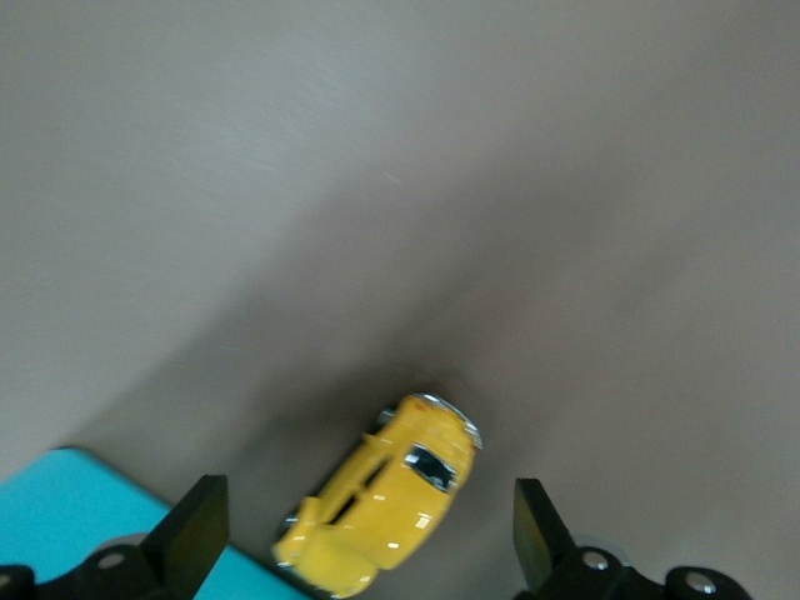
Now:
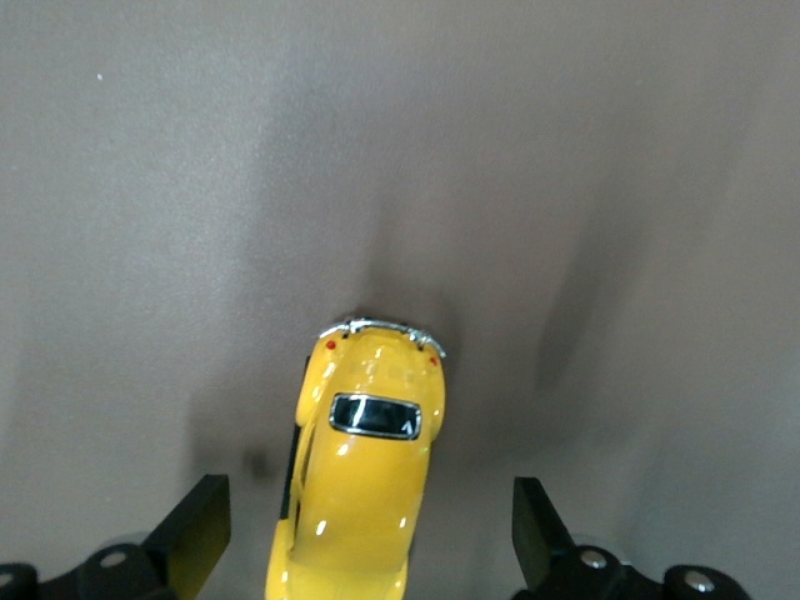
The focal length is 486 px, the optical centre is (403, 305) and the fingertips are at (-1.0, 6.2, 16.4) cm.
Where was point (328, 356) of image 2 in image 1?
[414, 413]
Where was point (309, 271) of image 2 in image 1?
[418, 339]
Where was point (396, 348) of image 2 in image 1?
[455, 427]
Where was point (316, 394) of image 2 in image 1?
[400, 429]
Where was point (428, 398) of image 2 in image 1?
[462, 470]
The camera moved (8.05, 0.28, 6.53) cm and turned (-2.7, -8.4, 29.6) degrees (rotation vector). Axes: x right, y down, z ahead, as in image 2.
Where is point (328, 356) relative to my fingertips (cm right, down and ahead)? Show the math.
Same point in image 1: (414, 413)
Lens distortion: small
Corrected for the turn = (414, 413) rotated by (2.7, 8.4, -29.6) degrees = (530, 354)
Parallax in x = 530 - 328 = 202 px
Pixels from centre = 530 - 403 = 127 px
Depth = (focal length * move right - pixels from centre * move ahead) / parallax = (486 * 8.05 - 127 * 6.53) / 202 = (3912.3 - 829.31) / 202 = 3082.99 / 202 = 15.3 cm
Right of the camera = (x - centre x) * depth / focal length = (328 - 403) * 15.3 / 486 = -2.4 cm
Down from the camera = (y - centre y) * depth / focal length = (356 - 305) * 15.3 / 486 = 1.6 cm
From the fingertips = (right, down, depth) - fingertips = (-2.4, 1.6, 15.3) - (-1.0, 6.2, 16.4) = (-1.4, -4.6, -1.1) cm
Would closing now pinch that exact spot? no
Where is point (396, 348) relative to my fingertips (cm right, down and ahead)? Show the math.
Same point in image 1: (455, 427)
Lens distortion: small
Corrected for the turn = (455, 427) rotated by (2.7, 8.4, -29.6) degrees = (575, 347)
Parallax in x = 575 - 396 = 179 px
Pixels from centre = 575 - 403 = 172 px
Depth = (focal length * move right - pixels from centre * move ahead) / parallax = (486 * 8.05 - 172 * 6.53) / 179 = (3912.3 - 1123.16) / 179 = 2789.14 / 179 = 15.6 cm
Right of the camera = (x - centre x) * depth / focal length = (396 - 403) * 15.6 / 486 = -0.2 cm
Down from the camera = (y - centre y) * depth / focal length = (348 - 305) * 15.6 / 486 = 1.4 cm
From the fingertips = (right, down, depth) - fingertips = (-0.2, 1.4, 15.6) - (-1.0, 6.2, 16.4) = (0.8, -4.8, -0.8) cm
Would closing now pinch that exact spot? no
